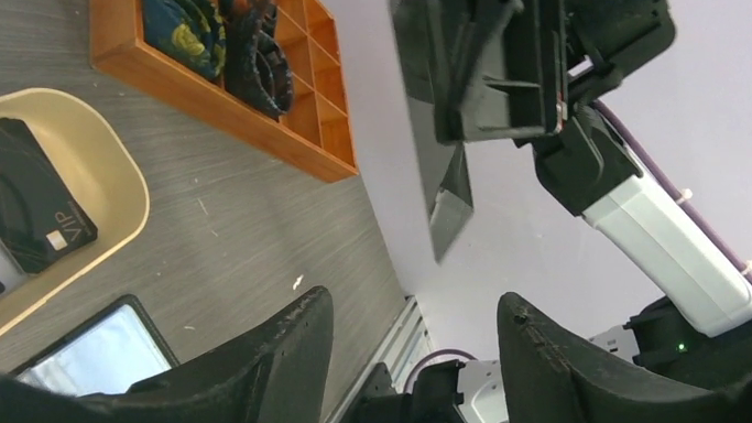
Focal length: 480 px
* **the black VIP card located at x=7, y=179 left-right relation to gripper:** left
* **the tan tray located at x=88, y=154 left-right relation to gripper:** left
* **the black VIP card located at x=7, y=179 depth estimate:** 275 millimeters
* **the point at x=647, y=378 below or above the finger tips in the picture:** below
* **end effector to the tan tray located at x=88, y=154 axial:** 167 millimeters
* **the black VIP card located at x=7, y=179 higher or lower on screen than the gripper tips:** higher
